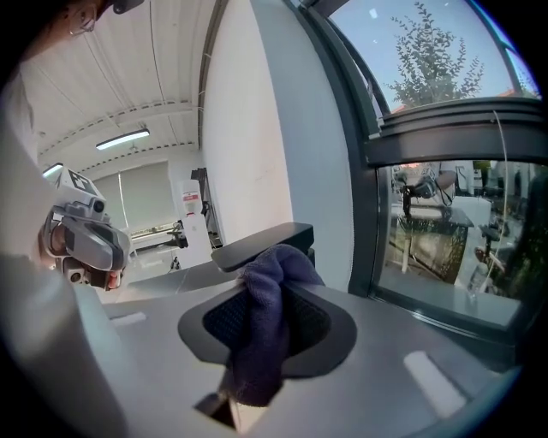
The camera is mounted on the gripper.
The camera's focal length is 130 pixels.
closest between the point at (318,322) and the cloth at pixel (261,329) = point at (318,322)
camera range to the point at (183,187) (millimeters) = 1486
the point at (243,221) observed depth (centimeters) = 60.2
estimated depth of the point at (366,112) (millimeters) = 268
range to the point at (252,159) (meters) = 0.368
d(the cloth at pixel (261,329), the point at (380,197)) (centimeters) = 52.1
